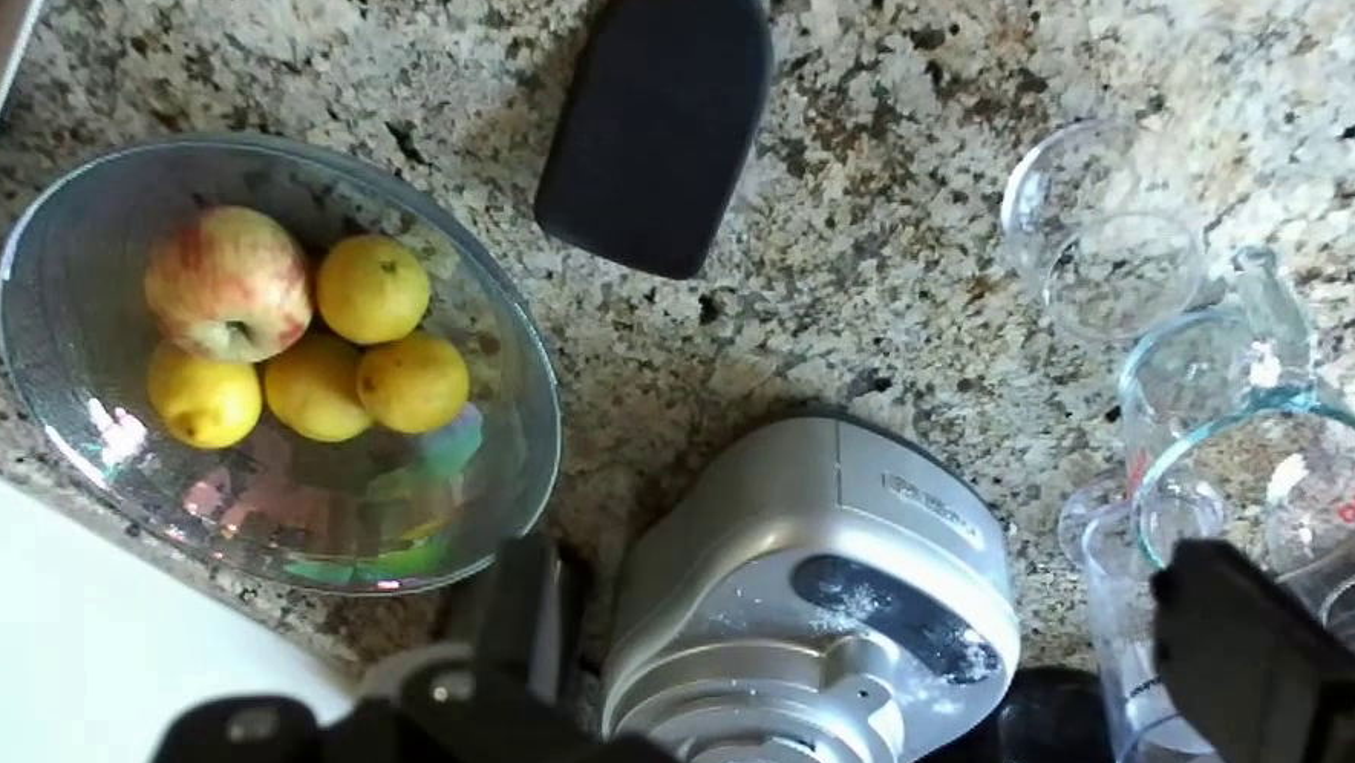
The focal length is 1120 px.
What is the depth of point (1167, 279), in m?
0.605
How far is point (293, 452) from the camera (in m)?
0.657
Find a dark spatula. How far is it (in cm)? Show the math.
Pixel: (671, 83)
Edges: (579, 65), (756, 122)
Size in pixels = sqrt((756 - 579)^2 + (122 - 65)^2) = 186 px
True size ≈ 9.1 cm
Distance from the camera = focal length * true size / size in pixels = 1120 * 9.1 / 186 = 54.8 cm
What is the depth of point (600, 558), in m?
0.797
